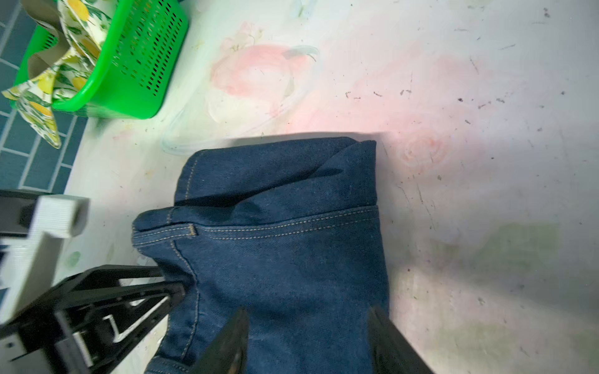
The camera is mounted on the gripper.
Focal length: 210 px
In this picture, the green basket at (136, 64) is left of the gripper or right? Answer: left
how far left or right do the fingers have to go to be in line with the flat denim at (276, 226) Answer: left by 21 mm
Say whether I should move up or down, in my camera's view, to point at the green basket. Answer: up
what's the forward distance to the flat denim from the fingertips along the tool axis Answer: 74 mm
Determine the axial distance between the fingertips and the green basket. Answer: 292 mm
